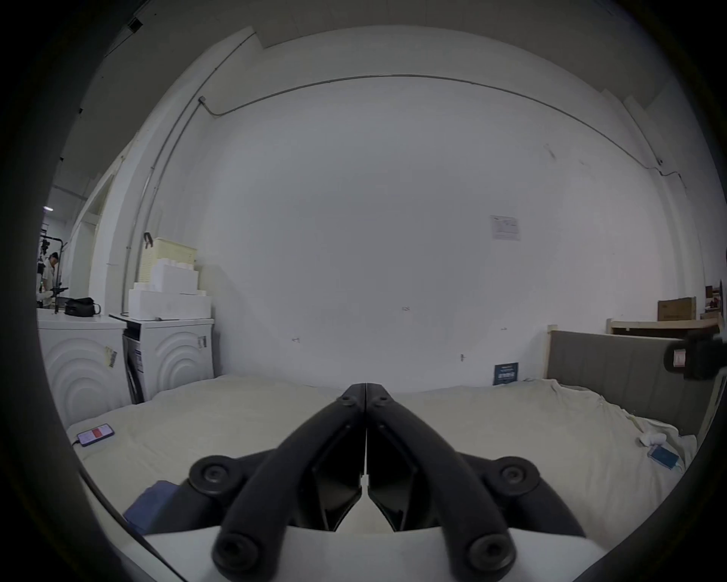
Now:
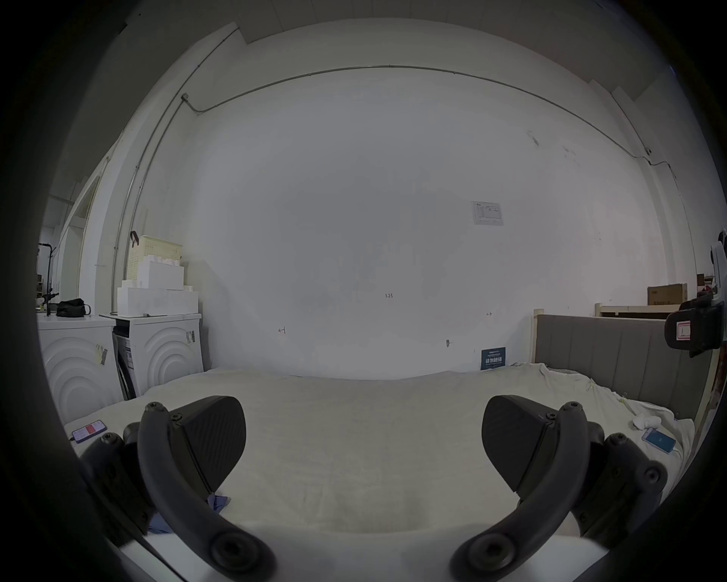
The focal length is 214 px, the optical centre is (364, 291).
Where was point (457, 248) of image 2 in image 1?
[474, 262]
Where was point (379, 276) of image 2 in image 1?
[395, 288]
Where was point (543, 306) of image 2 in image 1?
[557, 322]
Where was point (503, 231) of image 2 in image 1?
[519, 246]
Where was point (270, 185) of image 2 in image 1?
[287, 192]
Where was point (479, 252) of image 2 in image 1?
[495, 267]
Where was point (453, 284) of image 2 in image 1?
[469, 299]
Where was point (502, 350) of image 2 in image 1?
[515, 365]
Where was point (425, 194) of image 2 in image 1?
[443, 207]
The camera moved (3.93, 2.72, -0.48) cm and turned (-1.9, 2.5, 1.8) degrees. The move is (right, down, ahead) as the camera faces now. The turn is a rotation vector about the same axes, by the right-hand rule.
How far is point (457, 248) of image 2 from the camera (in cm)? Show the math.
In image 1: (474, 262)
Lens distortion: too large to triangulate
Estimated depth ≈ 119.3 cm
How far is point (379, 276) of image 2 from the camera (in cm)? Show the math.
In image 1: (395, 288)
Lens distortion: small
Without the rotation = (395, 288) rotated by (1.9, -2.5, -1.8) degrees = (385, 280)
Parallax in x = 385 − 379 = 6 px, too small to triangulate
Estimated depth ≈ 121.5 cm
